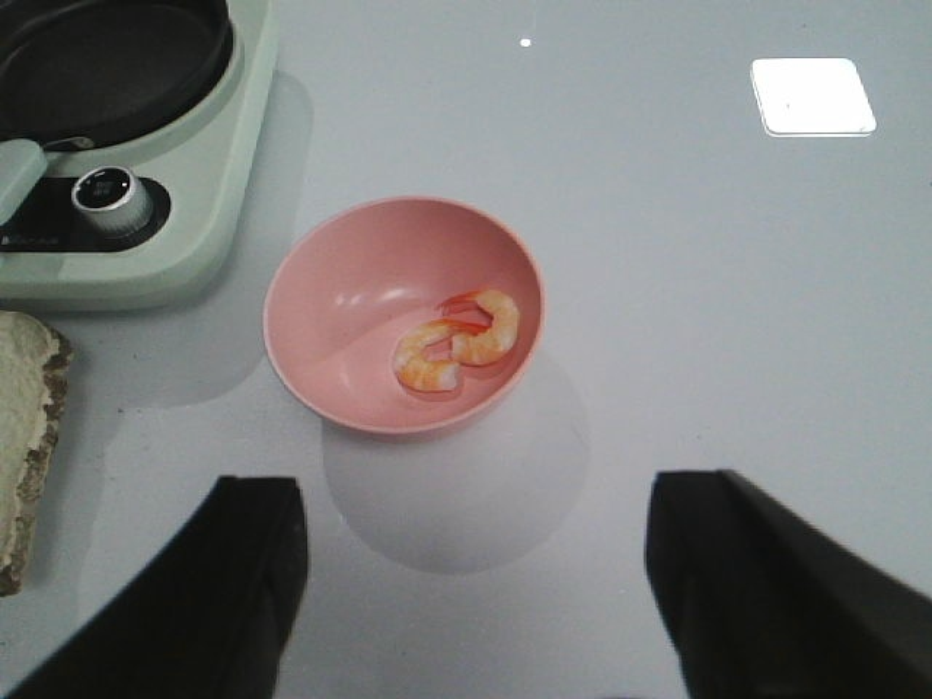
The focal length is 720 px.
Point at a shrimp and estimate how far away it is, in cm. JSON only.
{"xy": [476, 348], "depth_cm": 36.6}
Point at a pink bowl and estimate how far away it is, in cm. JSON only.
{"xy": [370, 275], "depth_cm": 38.7}
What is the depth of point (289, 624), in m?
0.104
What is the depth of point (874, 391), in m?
0.370
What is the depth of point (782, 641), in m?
0.079
